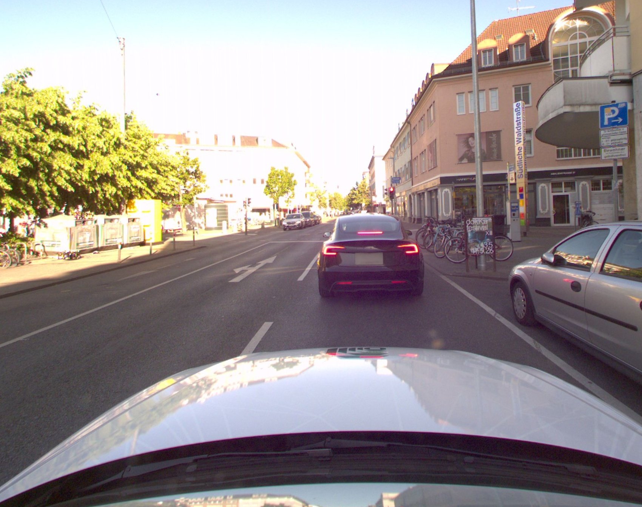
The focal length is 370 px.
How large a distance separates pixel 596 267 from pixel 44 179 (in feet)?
58.5

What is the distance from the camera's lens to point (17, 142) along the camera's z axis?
44.5ft

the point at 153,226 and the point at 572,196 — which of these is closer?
the point at 153,226

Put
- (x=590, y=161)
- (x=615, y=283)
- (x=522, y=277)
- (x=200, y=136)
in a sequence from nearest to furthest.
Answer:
(x=615, y=283), (x=522, y=277), (x=590, y=161), (x=200, y=136)

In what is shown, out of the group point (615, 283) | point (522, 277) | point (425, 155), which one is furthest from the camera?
point (425, 155)

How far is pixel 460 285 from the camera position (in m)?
7.00

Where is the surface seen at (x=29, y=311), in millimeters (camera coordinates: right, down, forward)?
(-5028, 944, 7022)

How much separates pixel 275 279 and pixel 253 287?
3.05 feet

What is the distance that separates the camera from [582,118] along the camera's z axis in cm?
863

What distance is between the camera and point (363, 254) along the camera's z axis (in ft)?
19.3

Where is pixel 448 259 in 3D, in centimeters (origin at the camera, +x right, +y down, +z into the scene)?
(370, 17, 1030)

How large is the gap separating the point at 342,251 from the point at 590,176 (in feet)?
78.8

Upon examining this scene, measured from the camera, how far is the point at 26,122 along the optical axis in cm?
1352

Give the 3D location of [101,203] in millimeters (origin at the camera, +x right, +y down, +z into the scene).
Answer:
(-10203, -2437, 18039)

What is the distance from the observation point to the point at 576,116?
27.4ft

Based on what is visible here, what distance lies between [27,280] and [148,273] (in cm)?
294

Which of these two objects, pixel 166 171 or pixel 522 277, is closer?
pixel 522 277

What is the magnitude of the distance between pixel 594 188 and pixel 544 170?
3.19 metres

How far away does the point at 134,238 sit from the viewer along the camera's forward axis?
18.9m

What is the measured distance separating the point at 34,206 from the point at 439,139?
23712mm

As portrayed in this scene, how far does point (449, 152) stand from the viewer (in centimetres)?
2567

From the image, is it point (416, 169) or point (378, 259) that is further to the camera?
point (416, 169)

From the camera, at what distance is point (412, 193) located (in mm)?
37819
